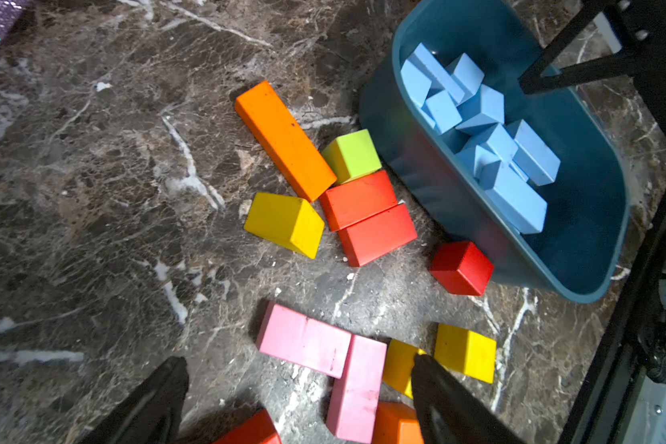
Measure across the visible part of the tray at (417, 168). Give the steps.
True span: about 15.4 cm
Opposite edges: (431, 216), (575, 93)
Apparent span = sqrt((575 - 431)^2 + (216 - 93)^2) = 189 px
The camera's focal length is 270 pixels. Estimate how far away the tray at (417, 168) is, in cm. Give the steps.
Distance = focal length * true span / apparent span = 270 * 15.4 / 189 = 22.0 cm
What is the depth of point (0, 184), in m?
0.15
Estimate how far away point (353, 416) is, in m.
0.18
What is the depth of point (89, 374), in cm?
14.9
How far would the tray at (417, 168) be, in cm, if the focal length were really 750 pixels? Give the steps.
Distance = focal length * true span / apparent span = 750 * 15.4 / 189 = 61.1 cm
